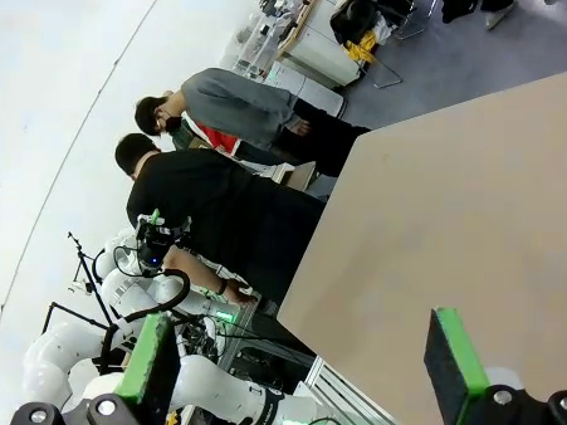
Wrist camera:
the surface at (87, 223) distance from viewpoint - 354.8 cm
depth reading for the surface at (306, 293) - 117.5 cm
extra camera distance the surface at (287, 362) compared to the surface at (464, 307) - 183.8 cm
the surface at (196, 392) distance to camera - 96.9 cm
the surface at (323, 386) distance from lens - 113.9 cm
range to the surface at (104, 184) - 357.0 cm
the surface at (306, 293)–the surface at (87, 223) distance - 291.5 cm
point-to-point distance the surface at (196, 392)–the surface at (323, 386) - 35.0 cm
